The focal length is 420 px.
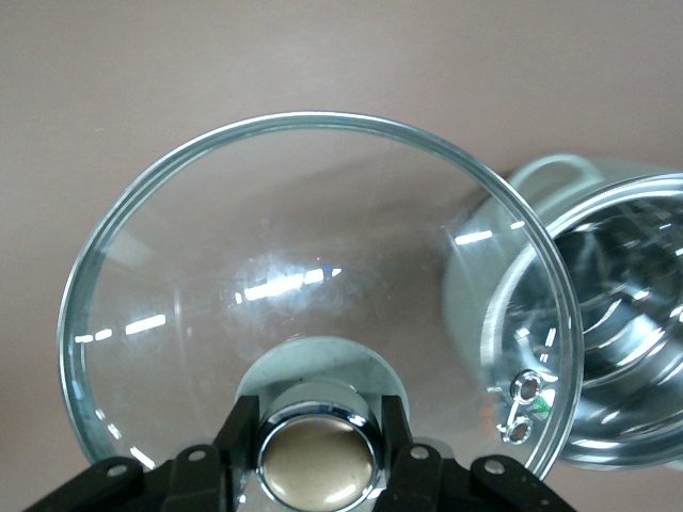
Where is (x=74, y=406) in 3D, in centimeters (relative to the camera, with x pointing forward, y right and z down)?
(19.1, -12.6, 6.8)

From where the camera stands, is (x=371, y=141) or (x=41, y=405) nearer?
(x=371, y=141)

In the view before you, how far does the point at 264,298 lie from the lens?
263mm

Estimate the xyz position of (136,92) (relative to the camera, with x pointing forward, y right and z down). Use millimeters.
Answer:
(378, -193, -155)

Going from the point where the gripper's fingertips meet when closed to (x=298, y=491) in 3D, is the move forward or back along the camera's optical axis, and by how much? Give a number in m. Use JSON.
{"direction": "back", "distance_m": 0.029}

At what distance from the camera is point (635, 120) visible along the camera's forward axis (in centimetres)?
38.4

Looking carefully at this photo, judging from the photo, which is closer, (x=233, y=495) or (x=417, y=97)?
(x=233, y=495)

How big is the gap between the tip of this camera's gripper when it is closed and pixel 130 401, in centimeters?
11.2

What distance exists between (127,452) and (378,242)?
0.758ft

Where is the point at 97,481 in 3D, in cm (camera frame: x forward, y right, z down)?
(10.2, -6.1, 5.5)

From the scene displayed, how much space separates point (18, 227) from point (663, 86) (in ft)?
2.085

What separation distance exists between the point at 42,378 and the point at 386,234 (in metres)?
0.422

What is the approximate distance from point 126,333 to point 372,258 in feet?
0.675

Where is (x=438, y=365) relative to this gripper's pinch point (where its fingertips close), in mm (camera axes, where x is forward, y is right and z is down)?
(250, 104, 43)

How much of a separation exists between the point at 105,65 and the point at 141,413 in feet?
1.052

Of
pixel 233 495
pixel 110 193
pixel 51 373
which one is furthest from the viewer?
pixel 51 373

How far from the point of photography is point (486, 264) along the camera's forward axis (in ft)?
0.738

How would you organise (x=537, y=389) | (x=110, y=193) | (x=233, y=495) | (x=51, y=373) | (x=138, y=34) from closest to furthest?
(x=233, y=495), (x=537, y=389), (x=138, y=34), (x=110, y=193), (x=51, y=373)

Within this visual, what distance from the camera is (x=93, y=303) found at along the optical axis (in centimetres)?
19.0

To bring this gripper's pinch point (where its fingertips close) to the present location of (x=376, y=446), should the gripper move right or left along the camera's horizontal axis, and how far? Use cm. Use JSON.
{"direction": "right", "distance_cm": 2.1}

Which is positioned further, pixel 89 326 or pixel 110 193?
pixel 110 193

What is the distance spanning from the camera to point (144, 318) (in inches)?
8.46

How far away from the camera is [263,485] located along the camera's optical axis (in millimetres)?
136

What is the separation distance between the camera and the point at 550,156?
0.394 m

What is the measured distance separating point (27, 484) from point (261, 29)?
593 millimetres

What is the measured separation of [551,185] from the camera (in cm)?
31.9

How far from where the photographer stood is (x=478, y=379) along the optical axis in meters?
0.203
